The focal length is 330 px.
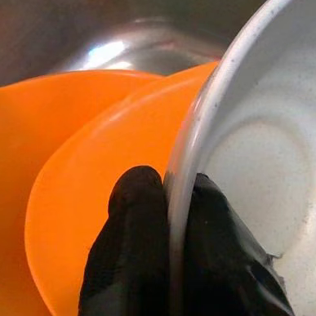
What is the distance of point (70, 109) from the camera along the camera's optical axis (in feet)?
0.754

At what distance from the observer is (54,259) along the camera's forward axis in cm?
18.6

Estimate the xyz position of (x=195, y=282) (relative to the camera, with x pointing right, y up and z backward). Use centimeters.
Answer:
(0.7, -2.4, -6.2)

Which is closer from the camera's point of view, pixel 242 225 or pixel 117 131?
pixel 242 225

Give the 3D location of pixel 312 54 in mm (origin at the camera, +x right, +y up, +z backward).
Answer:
(55, 37, -120)

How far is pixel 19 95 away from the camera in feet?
0.695

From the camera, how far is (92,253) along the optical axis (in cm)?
6.2

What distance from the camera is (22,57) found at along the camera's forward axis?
0.935 ft

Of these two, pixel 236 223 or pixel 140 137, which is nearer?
pixel 236 223

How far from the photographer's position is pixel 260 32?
2.65 inches

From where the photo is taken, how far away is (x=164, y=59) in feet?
1.008

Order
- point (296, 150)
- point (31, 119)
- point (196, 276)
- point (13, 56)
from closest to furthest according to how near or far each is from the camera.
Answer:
point (196, 276)
point (296, 150)
point (31, 119)
point (13, 56)

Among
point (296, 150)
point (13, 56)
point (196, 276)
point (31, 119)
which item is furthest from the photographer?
point (13, 56)

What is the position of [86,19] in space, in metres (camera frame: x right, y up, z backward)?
(-0.065, 0.126, -0.296)

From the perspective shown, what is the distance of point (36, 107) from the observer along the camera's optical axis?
0.715ft

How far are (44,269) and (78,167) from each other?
0.068 m

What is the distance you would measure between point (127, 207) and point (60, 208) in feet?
0.481

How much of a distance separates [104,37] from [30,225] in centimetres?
19.4

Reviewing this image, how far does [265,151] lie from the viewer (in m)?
0.130

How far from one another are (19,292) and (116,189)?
12.9cm

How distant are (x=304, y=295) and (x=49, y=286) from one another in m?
0.129

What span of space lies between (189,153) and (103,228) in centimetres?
2.3

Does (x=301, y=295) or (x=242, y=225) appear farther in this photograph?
(x=301, y=295)
